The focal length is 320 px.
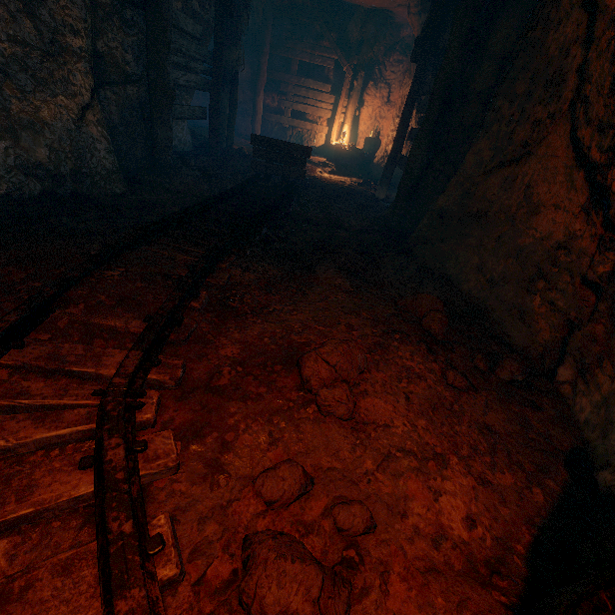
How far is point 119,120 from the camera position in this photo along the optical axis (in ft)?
16.1

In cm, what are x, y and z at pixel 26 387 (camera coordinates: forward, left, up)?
(151, 135, -39)

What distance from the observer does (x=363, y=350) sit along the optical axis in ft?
7.31

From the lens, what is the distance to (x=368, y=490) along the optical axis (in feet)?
4.97

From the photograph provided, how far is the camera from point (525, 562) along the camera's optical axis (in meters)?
1.44

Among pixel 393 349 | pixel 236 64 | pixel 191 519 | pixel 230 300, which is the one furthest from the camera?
pixel 236 64

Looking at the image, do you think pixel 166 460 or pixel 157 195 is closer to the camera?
pixel 166 460

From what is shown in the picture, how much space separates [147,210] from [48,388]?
3.01 metres

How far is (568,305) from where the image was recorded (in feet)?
8.26

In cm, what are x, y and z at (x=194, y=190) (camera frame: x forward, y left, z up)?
(520, 184, 190)

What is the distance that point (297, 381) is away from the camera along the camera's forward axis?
1.94 meters

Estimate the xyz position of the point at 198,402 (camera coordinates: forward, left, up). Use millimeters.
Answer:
(1719, 592, -519)

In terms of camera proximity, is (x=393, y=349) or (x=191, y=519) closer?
(x=191, y=519)

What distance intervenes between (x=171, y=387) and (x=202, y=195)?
4190 millimetres

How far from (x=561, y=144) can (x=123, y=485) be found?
3874 millimetres

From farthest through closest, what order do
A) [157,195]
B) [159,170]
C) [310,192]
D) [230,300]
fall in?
[310,192], [159,170], [157,195], [230,300]

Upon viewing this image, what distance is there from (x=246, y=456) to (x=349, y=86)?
1367 centimetres

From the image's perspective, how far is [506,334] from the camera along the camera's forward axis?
118 inches

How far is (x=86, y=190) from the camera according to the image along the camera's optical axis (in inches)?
154

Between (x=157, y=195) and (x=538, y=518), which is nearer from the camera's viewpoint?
(x=538, y=518)

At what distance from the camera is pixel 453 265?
3.66m

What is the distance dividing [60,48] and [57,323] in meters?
3.52

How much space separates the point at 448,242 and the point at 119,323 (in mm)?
3421
